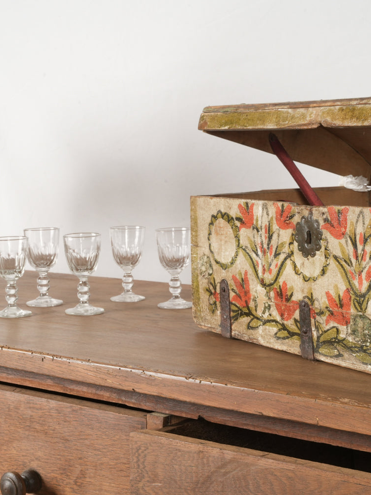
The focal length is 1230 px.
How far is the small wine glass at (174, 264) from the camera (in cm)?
179.9
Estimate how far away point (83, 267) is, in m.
1.78
